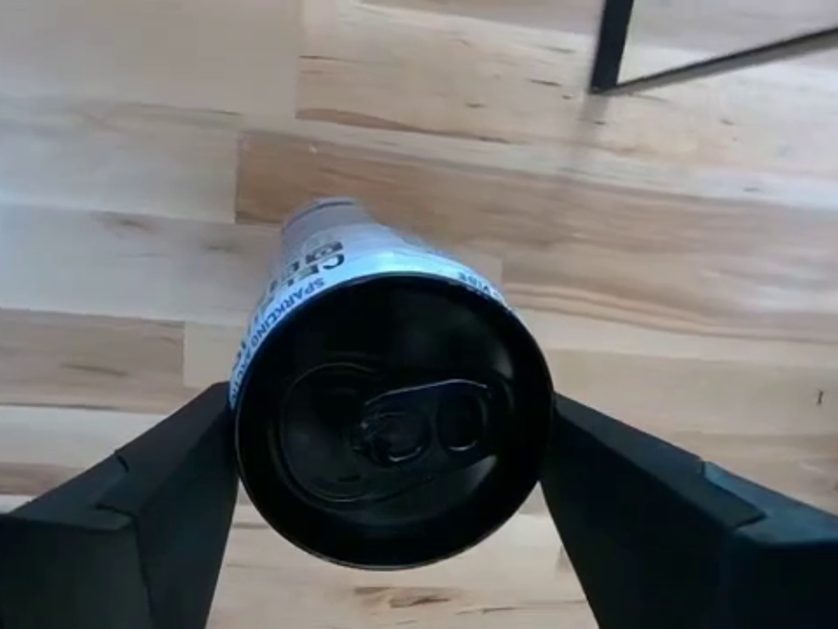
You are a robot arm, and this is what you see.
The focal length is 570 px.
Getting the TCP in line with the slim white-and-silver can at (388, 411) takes 4 mm to the left and 8 mm up.
